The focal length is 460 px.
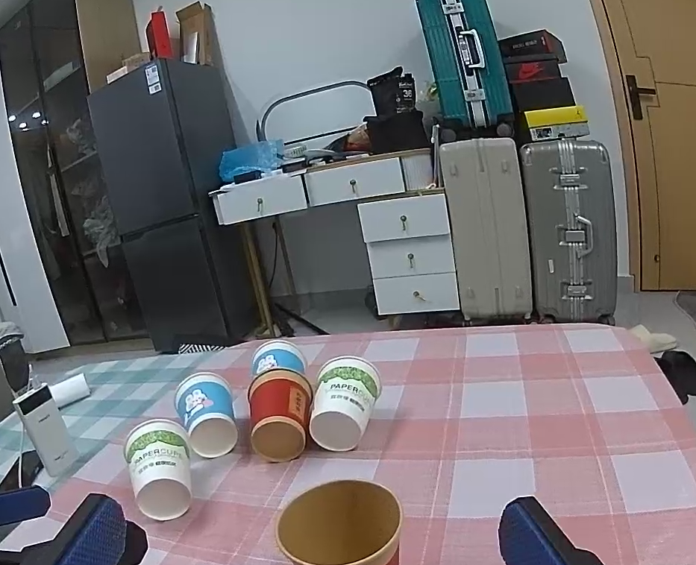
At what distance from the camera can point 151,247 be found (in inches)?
81.94

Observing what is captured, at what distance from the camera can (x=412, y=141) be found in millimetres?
1780

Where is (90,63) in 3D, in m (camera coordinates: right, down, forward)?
(-1.321, -1.266, 1.995)

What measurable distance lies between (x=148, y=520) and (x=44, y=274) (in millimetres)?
2656

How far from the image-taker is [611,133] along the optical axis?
1.927 m

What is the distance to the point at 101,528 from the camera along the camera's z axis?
3.33 inches

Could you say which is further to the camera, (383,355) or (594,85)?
(594,85)

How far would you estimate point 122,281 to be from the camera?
232.8 cm

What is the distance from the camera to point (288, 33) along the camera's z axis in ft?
7.070

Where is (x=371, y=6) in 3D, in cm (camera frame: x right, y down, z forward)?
(14.3, -141.6, 201.6)

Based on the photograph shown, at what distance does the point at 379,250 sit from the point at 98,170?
61.89 inches

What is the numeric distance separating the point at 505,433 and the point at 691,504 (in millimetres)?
202

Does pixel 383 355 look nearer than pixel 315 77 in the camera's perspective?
Yes

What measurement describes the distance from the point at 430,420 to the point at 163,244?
74.48 inches

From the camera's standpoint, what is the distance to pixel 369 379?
47.1 cm

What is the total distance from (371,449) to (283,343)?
0.644 ft

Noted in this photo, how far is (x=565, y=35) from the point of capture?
6.073 ft

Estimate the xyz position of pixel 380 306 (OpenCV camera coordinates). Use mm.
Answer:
(139, 102, 1945)

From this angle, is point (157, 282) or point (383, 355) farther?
point (157, 282)

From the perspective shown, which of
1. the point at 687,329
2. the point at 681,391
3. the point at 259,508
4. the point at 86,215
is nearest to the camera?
the point at 259,508

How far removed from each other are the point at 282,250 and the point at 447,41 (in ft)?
4.468

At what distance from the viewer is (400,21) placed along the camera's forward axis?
2004mm

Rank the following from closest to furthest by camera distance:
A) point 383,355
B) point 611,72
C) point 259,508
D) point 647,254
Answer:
point 259,508 → point 383,355 → point 611,72 → point 647,254
